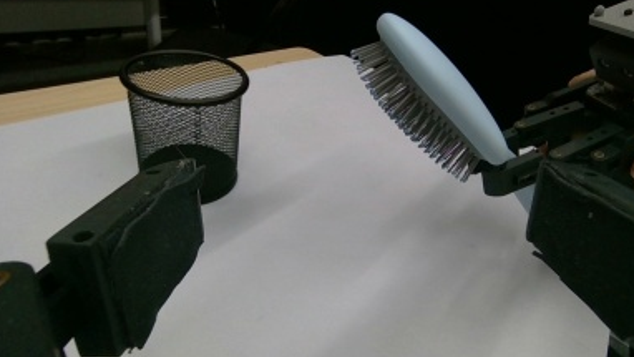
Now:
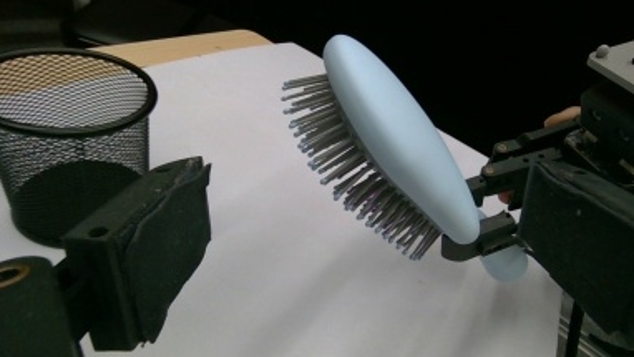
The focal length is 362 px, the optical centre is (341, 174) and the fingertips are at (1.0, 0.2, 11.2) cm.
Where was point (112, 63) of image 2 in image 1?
[211, 63]
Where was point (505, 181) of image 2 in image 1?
[536, 133]
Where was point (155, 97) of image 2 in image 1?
[247, 81]
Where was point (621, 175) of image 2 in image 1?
out of view
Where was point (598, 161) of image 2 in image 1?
[615, 103]
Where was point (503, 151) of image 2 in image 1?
[533, 110]
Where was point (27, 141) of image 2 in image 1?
[159, 109]
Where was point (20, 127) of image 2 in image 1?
[153, 96]
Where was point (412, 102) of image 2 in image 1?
[442, 55]
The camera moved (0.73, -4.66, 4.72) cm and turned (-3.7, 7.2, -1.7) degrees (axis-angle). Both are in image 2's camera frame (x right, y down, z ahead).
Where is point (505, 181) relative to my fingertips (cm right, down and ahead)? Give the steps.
In image 1: (536, 133)
Lens distortion: small
Corrected for the turn = (536, 133) rotated by (3.7, -7.2, 1.7) degrees = (484, 117)
Shift in y = 117 - 181 = -64 px
Pixels from centre = 117 - 174 = -57 px
Depth = (focal length * move down - pixels from centre * move ahead) / shift = (362 * (-4.66) - (-57) * 4.72) / (-64) = (-1686.92 - (-269.04)) / (-64) = -1417.88 / (-64) = 22.2 cm
Right of the camera = (x - centre x) * depth / focal length = (505 - 341) * 22.2 / 362 = 10.1 cm
Down from the camera = (y - centre y) * depth / focal length = (181 - 174) * 22.2 / 362 = 0.4 cm
From the fingertips = (right, down, depth) - fingertips = (10.1, 0.4, 22.2) - (1.0, 0.2, 11.2) = (9.1, 0.2, 11.0) cm
If I closed now, would that point be between the fingertips? no
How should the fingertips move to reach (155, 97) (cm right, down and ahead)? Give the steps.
In image 1: (247, 81)
Lens distortion: small
Corrected for the turn = (247, 81) rotated by (3.7, -7.2, 1.7) degrees = (197, 47)
Shift in y = 47 - 97 = -50 px
Pixels from centre = 47 - 174 = -127 px
Depth = (focal length * move down - pixels from centre * move ahead) / shift = (362 * (-4.66) - (-127) * 4.72) / (-50) = (-1686.92 - (-599.44)) / (-50) = -1087.48 / (-50) = 21.7 cm
Right of the camera = (x - centre x) * depth / focal length = (155 - 341) * 21.7 / 362 = -11.1 cm
Down from the camera = (y - centre y) * depth / focal length = (97 - 174) * 21.7 / 362 = -4.6 cm
From the fingertips = (right, down, depth) - fingertips = (-11.1, -4.6, 21.7) - (1.0, 0.2, 11.2) = (-12.1, -4.8, 10.5) cm
If I closed now, would that point be between the fingertips? no
